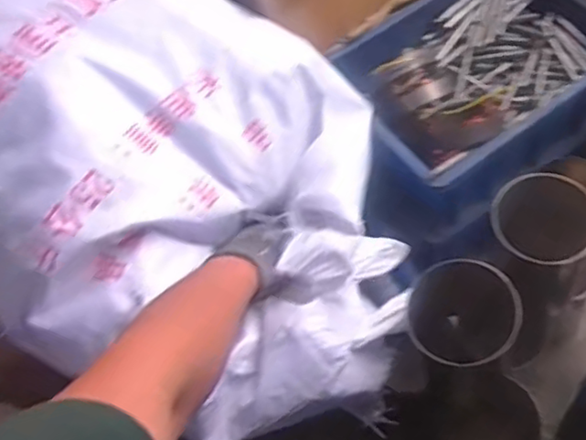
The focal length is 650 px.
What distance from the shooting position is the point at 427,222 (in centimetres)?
95.5

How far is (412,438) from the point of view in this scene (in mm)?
828

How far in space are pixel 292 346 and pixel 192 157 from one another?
0.843 feet

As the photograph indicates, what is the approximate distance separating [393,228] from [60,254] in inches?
17.88

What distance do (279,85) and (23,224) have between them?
323 mm

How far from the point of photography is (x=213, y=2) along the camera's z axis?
2.805 feet

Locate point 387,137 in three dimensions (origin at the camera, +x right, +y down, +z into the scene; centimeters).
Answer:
(13.4, -11.5, 89.1)

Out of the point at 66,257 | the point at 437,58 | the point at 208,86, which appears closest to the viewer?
the point at 66,257

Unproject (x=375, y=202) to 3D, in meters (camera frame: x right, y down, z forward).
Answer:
(0.127, -0.027, 0.962)

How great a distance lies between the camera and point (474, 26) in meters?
1.018

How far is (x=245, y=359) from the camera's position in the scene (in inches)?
29.72

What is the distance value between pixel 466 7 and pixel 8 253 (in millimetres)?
747

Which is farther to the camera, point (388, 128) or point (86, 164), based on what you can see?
point (388, 128)

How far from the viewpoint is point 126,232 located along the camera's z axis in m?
0.756

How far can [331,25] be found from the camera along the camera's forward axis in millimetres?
940

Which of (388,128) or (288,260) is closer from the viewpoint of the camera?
(288,260)

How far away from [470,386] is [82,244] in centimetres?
48.4

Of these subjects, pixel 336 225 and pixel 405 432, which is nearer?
pixel 336 225

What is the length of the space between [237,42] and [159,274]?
302mm

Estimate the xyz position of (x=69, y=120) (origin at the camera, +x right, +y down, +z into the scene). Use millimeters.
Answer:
(-239, -112, 771)

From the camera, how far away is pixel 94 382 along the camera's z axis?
0.495 m

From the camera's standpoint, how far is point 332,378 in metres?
0.733

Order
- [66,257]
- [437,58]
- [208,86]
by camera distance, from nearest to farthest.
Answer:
1. [66,257]
2. [208,86]
3. [437,58]
